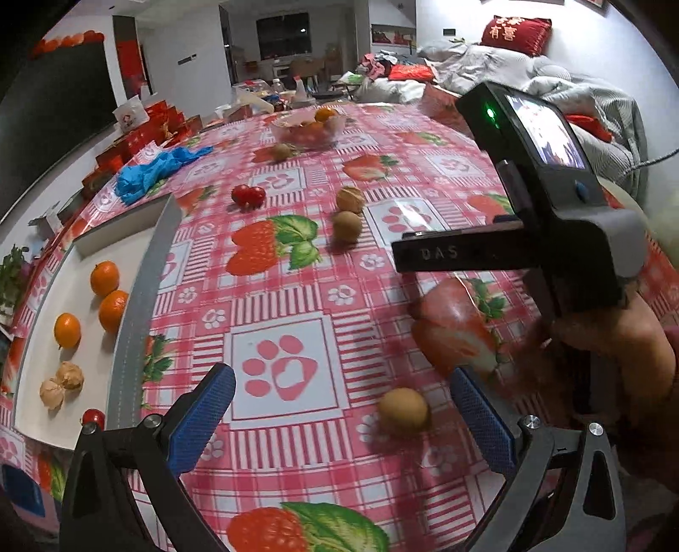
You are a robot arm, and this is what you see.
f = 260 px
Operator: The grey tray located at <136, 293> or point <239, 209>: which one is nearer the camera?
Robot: the grey tray located at <136, 293>
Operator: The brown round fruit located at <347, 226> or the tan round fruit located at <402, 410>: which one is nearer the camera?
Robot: the tan round fruit
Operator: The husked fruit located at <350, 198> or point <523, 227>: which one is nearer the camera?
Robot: point <523, 227>
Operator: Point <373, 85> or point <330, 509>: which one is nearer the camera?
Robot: point <330, 509>
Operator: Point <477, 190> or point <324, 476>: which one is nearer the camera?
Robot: point <324, 476>
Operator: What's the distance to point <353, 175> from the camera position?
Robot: 30.4 centimeters
